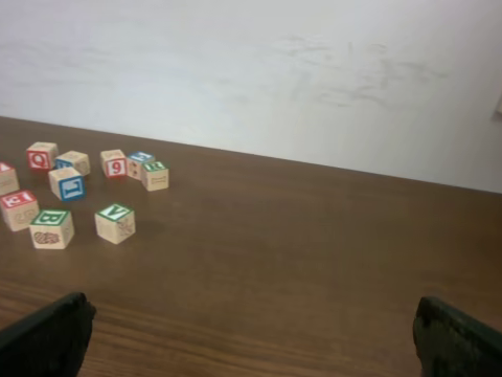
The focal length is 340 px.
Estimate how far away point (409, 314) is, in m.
0.33
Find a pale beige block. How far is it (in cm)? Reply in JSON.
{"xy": [115, 218], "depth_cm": 36.5}
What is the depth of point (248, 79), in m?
0.57
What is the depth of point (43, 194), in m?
0.44
